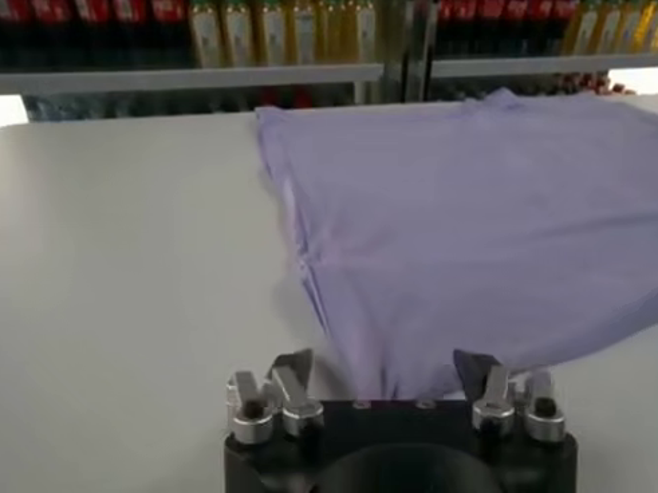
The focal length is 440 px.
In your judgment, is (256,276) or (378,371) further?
(256,276)

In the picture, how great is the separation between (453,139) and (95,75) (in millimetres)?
814

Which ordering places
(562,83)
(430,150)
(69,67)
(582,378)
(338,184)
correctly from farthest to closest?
(562,83), (69,67), (430,150), (338,184), (582,378)

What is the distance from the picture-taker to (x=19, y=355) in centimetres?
24.9

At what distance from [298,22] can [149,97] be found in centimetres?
45.8

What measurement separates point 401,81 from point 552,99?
45.5 cm

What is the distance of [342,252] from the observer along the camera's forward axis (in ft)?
1.048

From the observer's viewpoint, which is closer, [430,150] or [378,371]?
[378,371]

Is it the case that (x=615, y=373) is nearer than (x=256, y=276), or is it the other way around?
(x=615, y=373)

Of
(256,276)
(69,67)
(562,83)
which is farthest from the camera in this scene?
(562,83)

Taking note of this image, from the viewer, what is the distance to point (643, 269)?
0.993 ft

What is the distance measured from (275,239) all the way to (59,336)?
150 mm

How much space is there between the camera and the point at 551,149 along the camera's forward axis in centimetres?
48.5

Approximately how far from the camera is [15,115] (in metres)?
1.399

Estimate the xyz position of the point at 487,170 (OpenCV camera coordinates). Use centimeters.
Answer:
(15.9, -7.6, 43.5)

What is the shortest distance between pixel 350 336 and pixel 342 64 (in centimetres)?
93.3

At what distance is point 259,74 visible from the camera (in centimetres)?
102.2

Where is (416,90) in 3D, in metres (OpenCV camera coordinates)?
(0.207, -0.367, 1.035)

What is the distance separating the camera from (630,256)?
0.317 m

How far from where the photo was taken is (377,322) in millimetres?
260

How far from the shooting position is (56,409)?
0.221m

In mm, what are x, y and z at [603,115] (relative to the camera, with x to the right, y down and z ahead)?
(374, -178, 577)

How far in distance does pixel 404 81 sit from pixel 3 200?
2.783 feet
